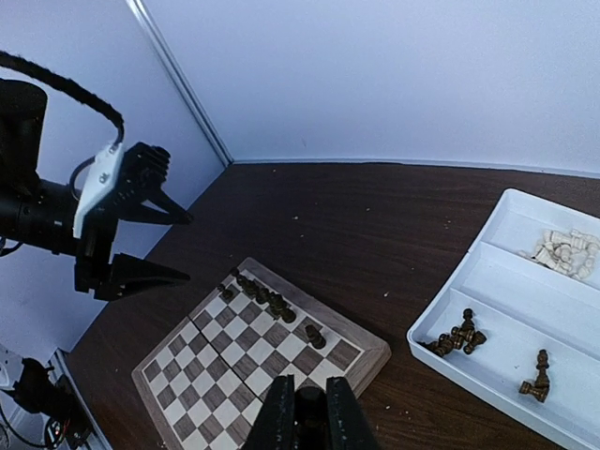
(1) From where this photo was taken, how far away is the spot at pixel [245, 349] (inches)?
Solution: The depth is 15.4 in.
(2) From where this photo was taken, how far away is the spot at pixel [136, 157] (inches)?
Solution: The depth is 7.0 in.
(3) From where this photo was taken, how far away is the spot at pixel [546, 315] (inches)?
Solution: The depth is 11.1 in.
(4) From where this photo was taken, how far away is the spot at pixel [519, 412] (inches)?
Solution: The depth is 8.3 in.
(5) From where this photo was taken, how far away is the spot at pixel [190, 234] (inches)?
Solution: The depth is 27.8 in.
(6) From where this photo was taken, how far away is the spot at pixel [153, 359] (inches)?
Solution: The depth is 17.0 in.
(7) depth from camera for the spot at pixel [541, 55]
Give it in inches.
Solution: The spot at pixel [541, 55] sits about 13.4 in away.
